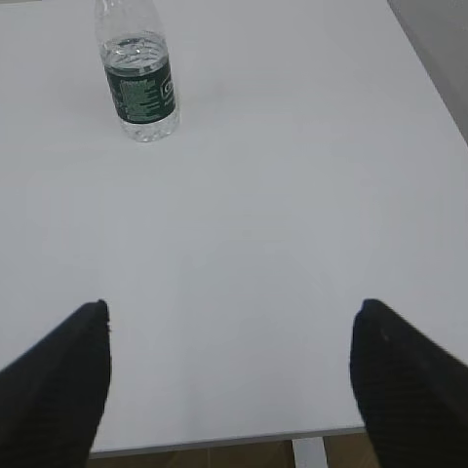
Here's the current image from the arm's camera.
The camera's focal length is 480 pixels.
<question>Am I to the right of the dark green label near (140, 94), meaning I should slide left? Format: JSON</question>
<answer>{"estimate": true}</answer>
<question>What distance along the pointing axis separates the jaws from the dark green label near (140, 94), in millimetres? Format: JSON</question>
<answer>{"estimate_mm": 347}</answer>
